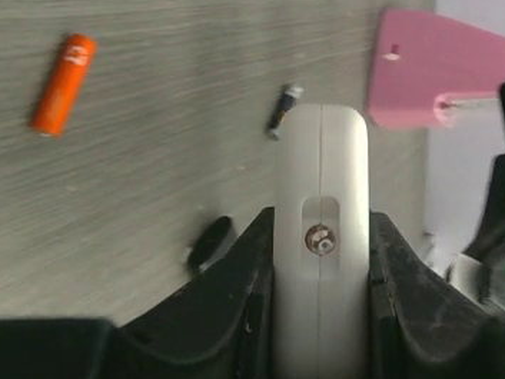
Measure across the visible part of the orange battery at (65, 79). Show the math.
True size: about 4.2 cm
Edge pixels: (44, 133), (83, 36)
Size in pixels = sqrt((83 - 44)^2 + (133 - 36)^2) = 105 px
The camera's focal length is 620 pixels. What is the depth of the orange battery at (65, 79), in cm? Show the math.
Depth = focal length * true size / size in pixels = 620 * 4.2 / 105 = 24.8 cm
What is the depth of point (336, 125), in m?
0.114
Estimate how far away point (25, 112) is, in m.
0.238
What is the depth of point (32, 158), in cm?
24.3
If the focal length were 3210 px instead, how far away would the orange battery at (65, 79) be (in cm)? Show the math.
Depth = focal length * true size / size in pixels = 3210 * 4.2 / 105 = 128.4 cm
